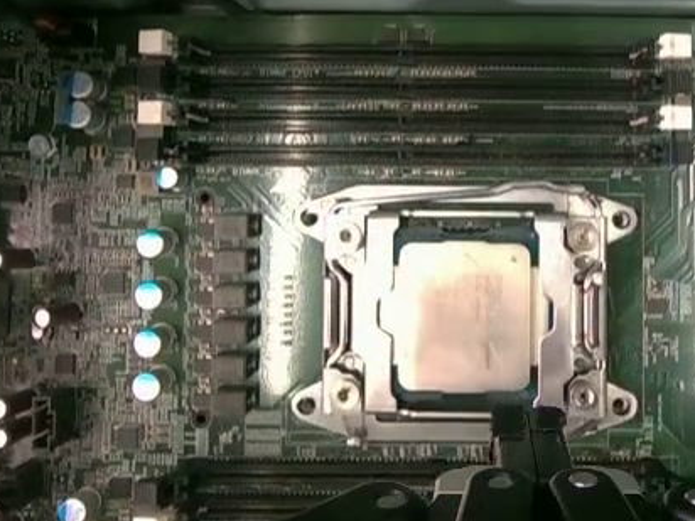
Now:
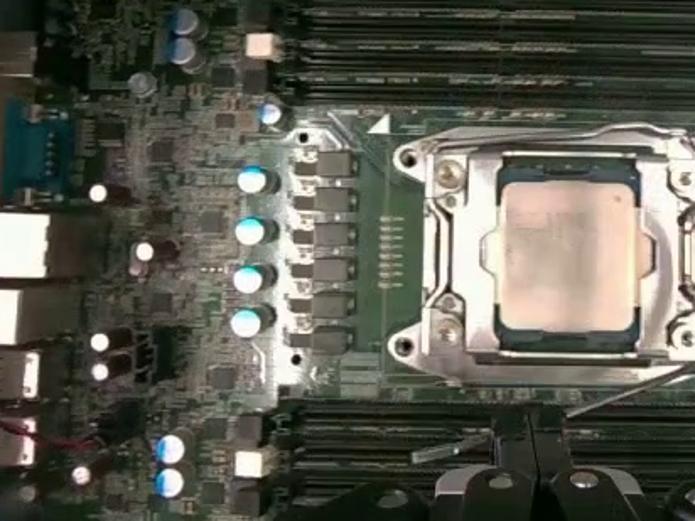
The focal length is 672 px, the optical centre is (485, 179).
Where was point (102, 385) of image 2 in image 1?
[4, 449]
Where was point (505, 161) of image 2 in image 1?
[403, 220]
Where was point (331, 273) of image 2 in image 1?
[231, 334]
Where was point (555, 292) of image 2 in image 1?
[453, 352]
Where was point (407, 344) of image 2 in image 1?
[309, 403]
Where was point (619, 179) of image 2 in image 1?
[517, 239]
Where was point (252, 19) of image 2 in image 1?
[143, 84]
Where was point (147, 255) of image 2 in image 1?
[45, 321]
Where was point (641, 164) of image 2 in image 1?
[539, 223]
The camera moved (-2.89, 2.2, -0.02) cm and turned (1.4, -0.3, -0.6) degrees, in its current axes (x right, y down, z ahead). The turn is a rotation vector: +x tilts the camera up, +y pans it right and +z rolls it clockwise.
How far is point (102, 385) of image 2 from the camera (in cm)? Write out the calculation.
Match in image 1: (4, 449)
Lens distortion: too large to triangulate
Depth by eye ≈ 19.5 cm
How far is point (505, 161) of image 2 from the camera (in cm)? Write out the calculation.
Match in image 1: (403, 220)
Lens distortion: small
Corrected for the turn = (403, 220) rotated by (-1.4, 0.3, 0.6) degrees = (406, 236)
Disparity in x = 406 - 505 = -99 px
Pixels from centre = 406 - 485 = -79 px
Depth = (focal length * move right - pixels from centre * move ahead) / disparity = (672 * (-2.89) - (-79) * (-0.02)) / (-99) = (-1942.08 - 1.58) / (-99) = -1943.66 / (-99) = 19.6 cm
